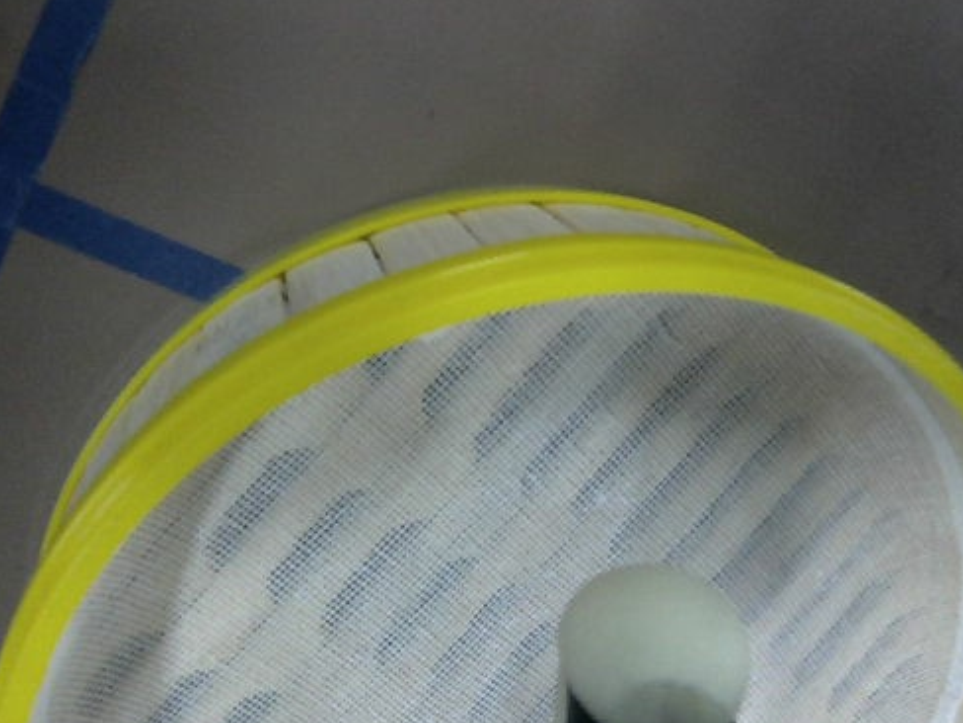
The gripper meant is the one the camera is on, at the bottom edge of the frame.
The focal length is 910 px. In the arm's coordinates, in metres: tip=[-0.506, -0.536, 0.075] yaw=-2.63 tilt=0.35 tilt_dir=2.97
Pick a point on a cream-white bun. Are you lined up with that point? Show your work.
Cream-white bun: pixel (656, 641)
Going straight down, the gripper lands at: (556, 551)
Gap right in the picture ≈ -0.003 m
Gap up in the picture ≈ 0.023 m (as if seen from straight overhead; perspective puts the point's pixel below the landing spot)
Picture right, in the arm's axes = (cos(yaw), sin(yaw)) = (cos(-2.63), sin(-2.63)) = (-0.872, -0.490)
Picture up, in the arm's axes = (-sin(yaw), cos(yaw)) = (0.490, -0.872)
Move = gap right × picture right + gap up × picture up = -0.003 × (-0.872, -0.490) + 0.023 × (0.490, -0.872) = (0.014, -0.019) m
Target = tip + move = (-0.506, -0.536) + (0.014, -0.019) = (-0.492, -0.555) m
Distance to move = √(0.014² + (-0.019)²) = 0.024 m
Lined up (within 0.02 m)? 0.024 ≥ 0.02, so no
